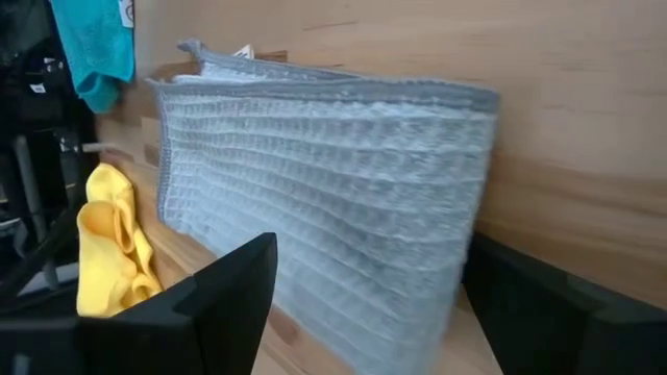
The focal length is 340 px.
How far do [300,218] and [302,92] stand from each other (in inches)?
1.88

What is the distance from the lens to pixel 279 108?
5.22 inches

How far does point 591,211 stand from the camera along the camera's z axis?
7.7 cm

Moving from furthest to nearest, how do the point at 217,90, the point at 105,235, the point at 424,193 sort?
the point at 105,235 > the point at 217,90 > the point at 424,193

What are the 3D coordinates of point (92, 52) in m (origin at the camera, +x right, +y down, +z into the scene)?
(-0.219, -0.121, 0.298)

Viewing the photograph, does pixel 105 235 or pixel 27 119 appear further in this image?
pixel 27 119

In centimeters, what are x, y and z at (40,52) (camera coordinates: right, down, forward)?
(-38.2, -17.5, 42.9)

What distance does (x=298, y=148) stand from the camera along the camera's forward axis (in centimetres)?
12.7

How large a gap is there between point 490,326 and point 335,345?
5.7 centimetres

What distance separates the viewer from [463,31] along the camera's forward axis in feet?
0.293

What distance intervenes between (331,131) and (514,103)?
2.08 inches

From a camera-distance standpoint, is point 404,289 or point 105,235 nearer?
point 404,289

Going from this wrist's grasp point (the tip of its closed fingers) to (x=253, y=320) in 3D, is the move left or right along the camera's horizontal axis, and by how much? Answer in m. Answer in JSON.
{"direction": "left", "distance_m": 0.031}

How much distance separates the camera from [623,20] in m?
0.068

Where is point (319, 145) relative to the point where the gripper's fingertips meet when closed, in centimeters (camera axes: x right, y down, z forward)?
(-1.7, -3.3, 0.7)

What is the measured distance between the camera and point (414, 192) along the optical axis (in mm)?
90

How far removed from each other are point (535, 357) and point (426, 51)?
82mm

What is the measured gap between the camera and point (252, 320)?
83mm

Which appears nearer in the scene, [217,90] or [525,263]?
[525,263]

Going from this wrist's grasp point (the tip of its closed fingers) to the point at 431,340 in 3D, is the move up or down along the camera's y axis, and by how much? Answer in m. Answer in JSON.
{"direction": "down", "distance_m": 0.027}

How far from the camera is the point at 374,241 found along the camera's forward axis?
10.2cm

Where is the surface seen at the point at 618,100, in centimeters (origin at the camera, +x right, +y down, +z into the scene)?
(5.9, -1.9, 7.0)

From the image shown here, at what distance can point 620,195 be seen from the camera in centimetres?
7.3

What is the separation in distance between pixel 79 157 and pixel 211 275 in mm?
508

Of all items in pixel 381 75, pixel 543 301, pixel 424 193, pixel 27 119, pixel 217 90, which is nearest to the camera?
pixel 543 301

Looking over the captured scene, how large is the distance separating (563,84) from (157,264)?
34.0 centimetres

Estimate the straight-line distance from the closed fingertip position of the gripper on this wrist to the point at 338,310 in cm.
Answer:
2.9
